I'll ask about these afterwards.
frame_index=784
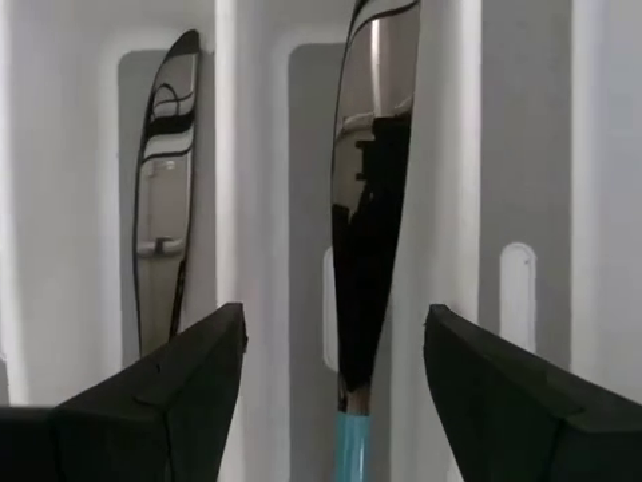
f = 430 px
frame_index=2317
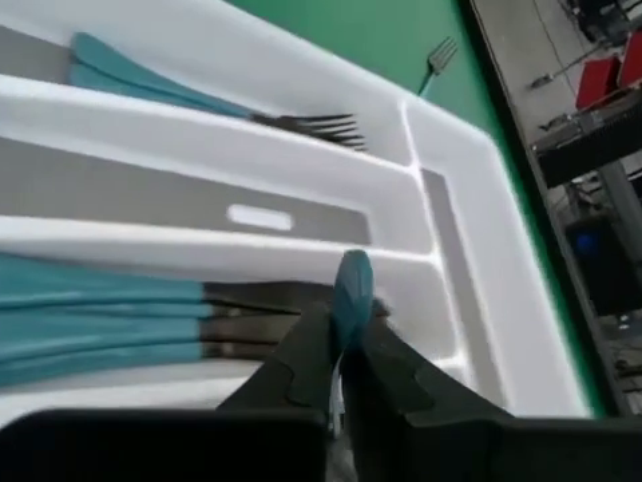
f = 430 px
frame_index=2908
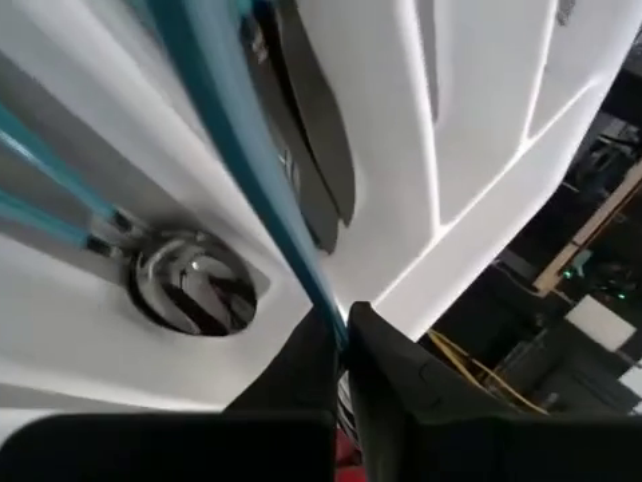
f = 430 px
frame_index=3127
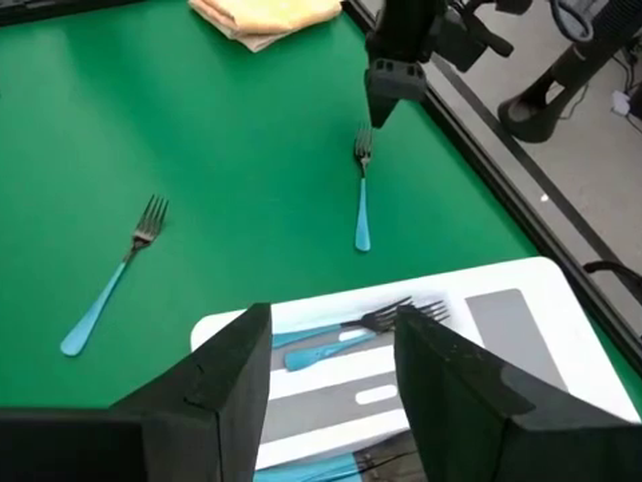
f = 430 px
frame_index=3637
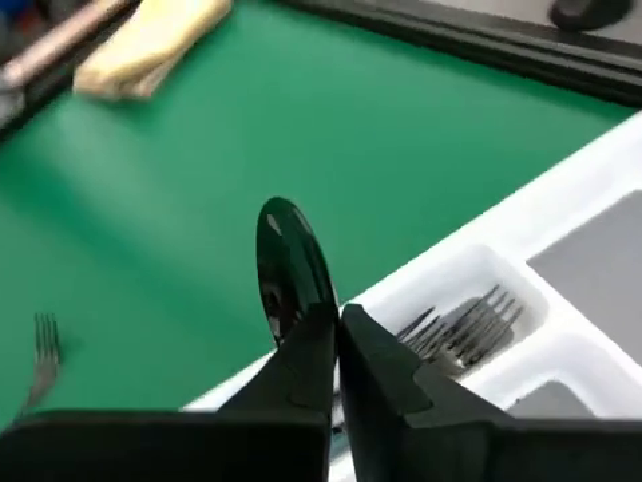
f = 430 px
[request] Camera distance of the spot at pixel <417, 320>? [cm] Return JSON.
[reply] {"answer_cm": 24.5}
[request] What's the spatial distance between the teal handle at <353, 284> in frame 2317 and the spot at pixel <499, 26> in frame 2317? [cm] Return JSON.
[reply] {"answer_cm": 420.8}
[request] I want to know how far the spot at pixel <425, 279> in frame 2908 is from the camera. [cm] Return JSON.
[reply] {"answer_cm": 31.1}
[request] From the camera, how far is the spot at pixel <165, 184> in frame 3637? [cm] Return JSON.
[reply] {"answer_cm": 38.6}
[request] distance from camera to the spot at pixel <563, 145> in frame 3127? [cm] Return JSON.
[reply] {"answer_cm": 193.1}
